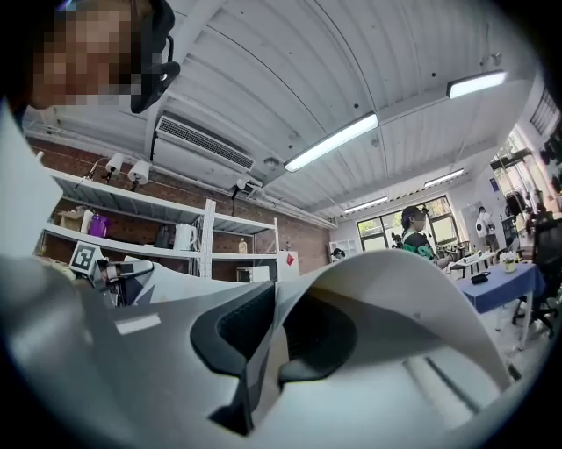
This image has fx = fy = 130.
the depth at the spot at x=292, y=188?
Somewhere near 2.9 m.
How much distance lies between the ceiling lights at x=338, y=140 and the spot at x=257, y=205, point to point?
Straight line: 2.0 m.
